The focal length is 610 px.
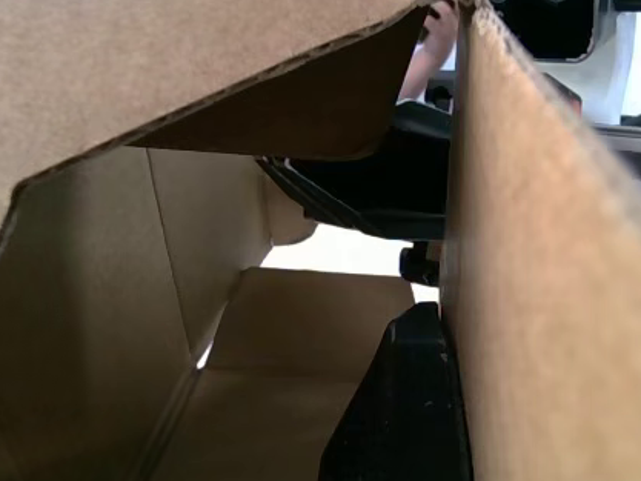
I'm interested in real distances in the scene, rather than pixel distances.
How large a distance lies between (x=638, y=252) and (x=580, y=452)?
1.5cm

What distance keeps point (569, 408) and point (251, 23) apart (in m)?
0.04

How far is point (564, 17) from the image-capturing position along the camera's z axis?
0.14 m

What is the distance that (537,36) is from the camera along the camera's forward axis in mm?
150

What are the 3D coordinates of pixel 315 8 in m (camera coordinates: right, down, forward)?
(0.000, -0.020, 0.054)

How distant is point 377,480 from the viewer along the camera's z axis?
60mm

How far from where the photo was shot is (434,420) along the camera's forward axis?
0.202 feet

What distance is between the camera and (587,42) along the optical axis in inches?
5.66

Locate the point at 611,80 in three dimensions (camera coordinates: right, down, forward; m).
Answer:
(0.079, -0.044, 0.159)

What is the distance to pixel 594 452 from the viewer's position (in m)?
0.04

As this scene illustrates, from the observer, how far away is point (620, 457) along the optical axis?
0.04 meters

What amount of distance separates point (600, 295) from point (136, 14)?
0.04m

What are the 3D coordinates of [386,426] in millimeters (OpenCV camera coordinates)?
(7, 20, 64)

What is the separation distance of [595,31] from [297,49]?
119mm

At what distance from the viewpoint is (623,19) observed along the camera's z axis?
0.15 metres

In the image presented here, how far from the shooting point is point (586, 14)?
0.14 meters

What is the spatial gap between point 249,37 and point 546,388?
0.128ft
